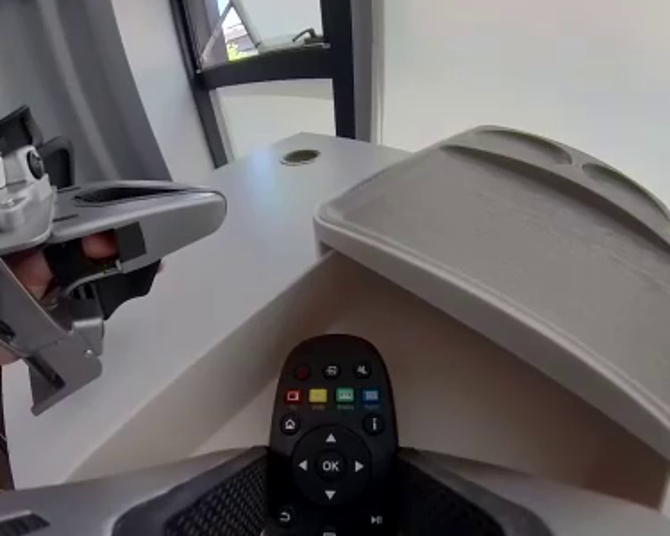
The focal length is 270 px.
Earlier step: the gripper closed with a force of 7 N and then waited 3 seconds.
<question>Give me the range from the camera to the spot at <254, 327>. Use m.</question>
<answer>0.121</answer>
<question>Checking: how far is the black remote control seen at <329, 517> from my camera right now in m?</question>
<answer>0.079</answer>
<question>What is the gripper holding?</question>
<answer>The gripper is holding a black remote control with coloured buttons.</answer>
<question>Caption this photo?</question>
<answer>A wrist camera view near a white desk with a grey tray by a window.</answer>
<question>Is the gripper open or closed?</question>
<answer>The gripper is closed on an object.</answer>
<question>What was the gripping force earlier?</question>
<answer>The gripping force was 7 N.</answer>
<question>What's the depth to the point seen at <526, 259> in m?</question>
<answer>0.099</answer>
